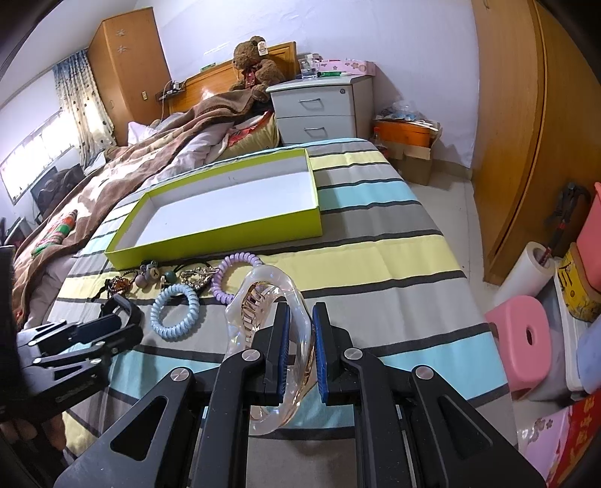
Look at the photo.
more distant: the brown blanket at pixel column 124, row 165 or the grey nightstand at pixel column 319, row 112: The brown blanket.
closer to viewer point column 122, row 161 vs point column 435, row 232: Point column 435, row 232.
larger camera distance point column 128, row 382 or point column 455, row 236: Point column 455, row 236.
range the grey nightstand at pixel column 319, row 112 to point column 122, row 161: 54.4 inches.
point column 110, row 307 depth estimate: 7.3 inches.
sensor-to-point column 410, row 172 distance: 42.2 inches.
